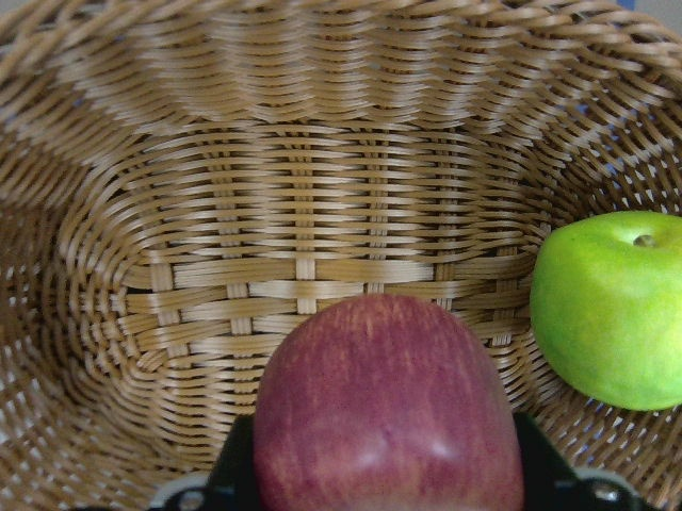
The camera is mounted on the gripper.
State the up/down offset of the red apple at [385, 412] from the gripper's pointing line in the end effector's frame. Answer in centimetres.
up: 2.6 centimetres
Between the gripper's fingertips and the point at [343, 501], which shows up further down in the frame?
the point at [343, 501]
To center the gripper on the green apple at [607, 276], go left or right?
right
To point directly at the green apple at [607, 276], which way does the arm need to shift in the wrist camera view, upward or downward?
up
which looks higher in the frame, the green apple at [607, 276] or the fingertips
the green apple at [607, 276]
